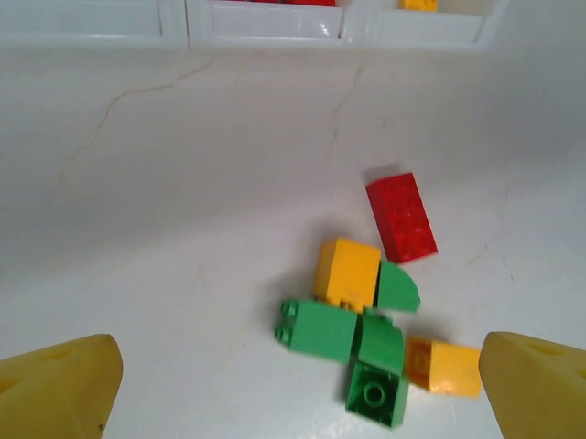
**Is the green brick @ [316, 328] narrower than 7 cm or not? (yes/no)**
yes

**width of the yellow brick @ [346, 273] more than 5 cm? (yes/no)**
no

